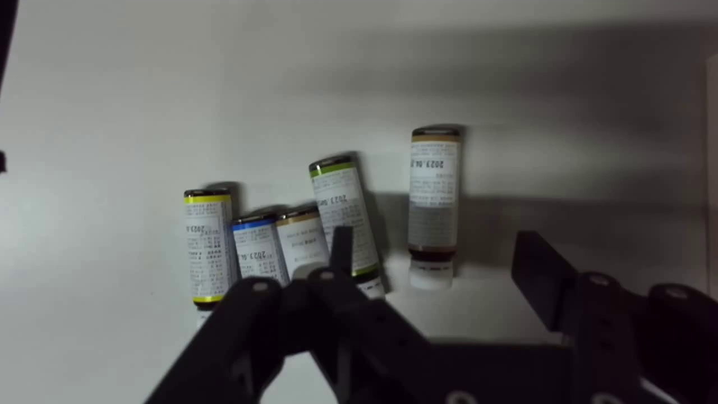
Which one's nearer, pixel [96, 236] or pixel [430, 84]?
Pixel [430, 84].
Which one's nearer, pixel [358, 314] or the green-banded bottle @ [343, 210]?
Pixel [358, 314].
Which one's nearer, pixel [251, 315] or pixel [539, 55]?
Pixel [251, 315].
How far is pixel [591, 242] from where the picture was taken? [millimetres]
205 mm.
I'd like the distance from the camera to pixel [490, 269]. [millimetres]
213 mm.
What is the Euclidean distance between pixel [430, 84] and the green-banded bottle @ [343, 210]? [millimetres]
79 mm.
